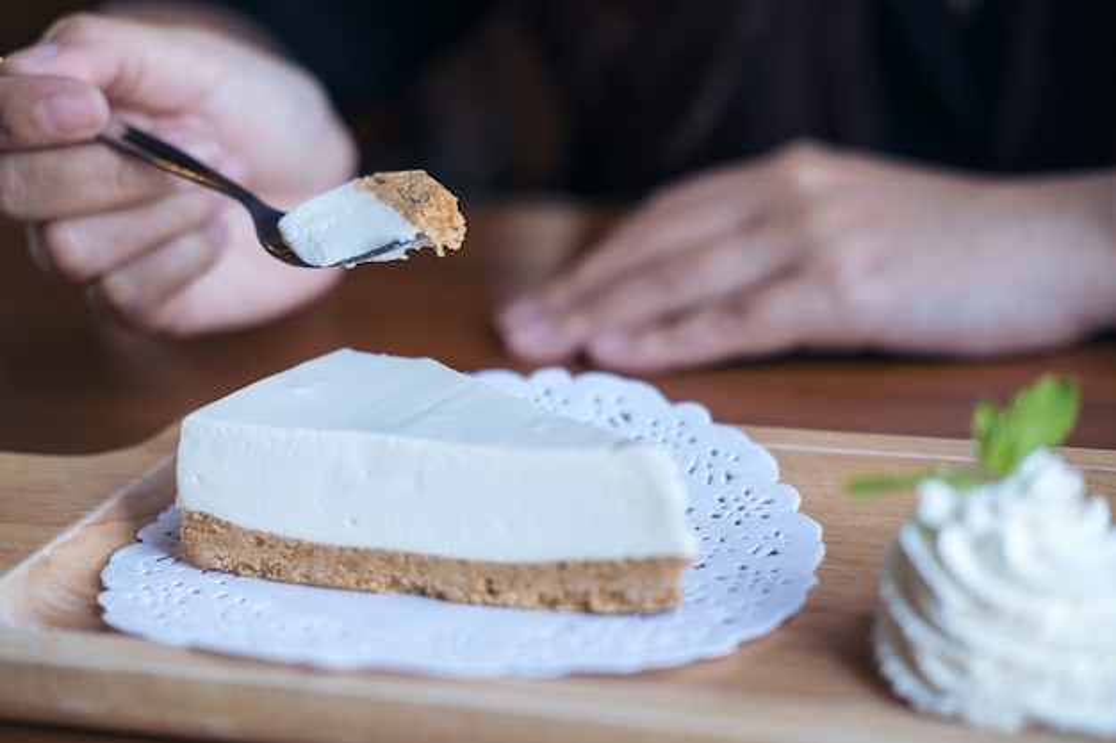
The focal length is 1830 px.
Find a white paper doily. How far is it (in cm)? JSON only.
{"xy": [512, 642], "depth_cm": 32.6}
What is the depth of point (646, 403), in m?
0.42
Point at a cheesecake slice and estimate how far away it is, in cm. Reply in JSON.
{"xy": [430, 492], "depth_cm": 35.0}
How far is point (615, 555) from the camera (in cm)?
34.6
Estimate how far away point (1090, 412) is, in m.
0.43
